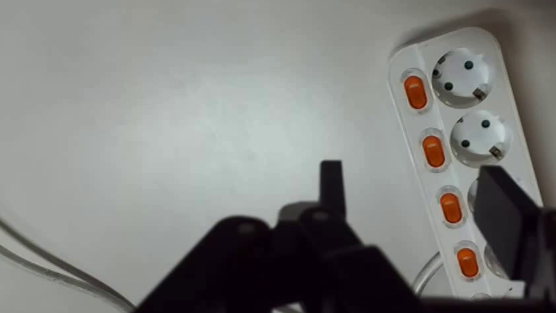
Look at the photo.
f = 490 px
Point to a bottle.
not in this picture

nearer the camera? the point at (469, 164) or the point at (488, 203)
the point at (488, 203)

